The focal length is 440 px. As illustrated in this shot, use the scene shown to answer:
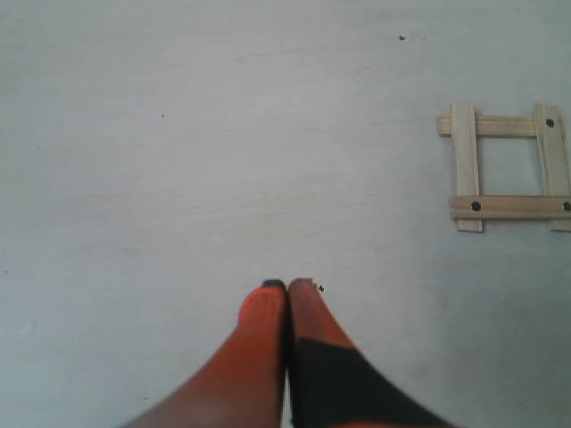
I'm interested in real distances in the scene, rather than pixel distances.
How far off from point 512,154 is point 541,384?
0.582 feet

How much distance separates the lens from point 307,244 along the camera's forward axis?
32.3 cm

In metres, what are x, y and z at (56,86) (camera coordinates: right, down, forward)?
(-0.177, -0.084, 0.345)

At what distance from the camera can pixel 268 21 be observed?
1.288 feet

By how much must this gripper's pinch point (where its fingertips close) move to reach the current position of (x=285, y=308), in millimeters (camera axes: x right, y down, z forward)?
(-1, -6, -22)

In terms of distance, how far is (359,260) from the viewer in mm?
324

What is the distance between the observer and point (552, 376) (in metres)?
0.309

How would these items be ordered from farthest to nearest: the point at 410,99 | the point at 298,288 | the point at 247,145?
1. the point at 410,99
2. the point at 247,145
3. the point at 298,288

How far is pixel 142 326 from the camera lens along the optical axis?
290 mm

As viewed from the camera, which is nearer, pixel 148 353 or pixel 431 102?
pixel 148 353

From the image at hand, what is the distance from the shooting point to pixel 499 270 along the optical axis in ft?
1.092

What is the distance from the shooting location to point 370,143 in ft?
1.183

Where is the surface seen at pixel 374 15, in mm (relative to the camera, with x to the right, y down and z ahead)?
(84, -166, 410)

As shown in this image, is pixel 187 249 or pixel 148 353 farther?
pixel 187 249

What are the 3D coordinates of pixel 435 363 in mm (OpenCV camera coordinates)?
(104, 116, 304)

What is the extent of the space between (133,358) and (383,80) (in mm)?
292

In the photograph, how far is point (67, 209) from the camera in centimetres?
31.2

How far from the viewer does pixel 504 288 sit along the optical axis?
328 mm

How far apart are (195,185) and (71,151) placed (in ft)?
0.310

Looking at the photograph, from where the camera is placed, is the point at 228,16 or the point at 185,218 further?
the point at 228,16

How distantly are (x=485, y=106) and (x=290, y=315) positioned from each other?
354mm

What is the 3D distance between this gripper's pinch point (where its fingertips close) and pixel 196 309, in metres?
0.194

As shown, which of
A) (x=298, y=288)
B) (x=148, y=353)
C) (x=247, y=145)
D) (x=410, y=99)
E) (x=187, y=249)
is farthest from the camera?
(x=410, y=99)

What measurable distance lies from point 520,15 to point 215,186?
0.343 meters

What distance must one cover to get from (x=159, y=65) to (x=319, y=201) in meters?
0.173

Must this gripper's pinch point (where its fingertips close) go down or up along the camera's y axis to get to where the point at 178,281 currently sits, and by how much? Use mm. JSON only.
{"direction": "down", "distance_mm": 28}

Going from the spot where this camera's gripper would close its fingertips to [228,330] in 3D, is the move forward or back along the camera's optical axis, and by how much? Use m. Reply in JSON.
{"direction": "forward", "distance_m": 0.176}
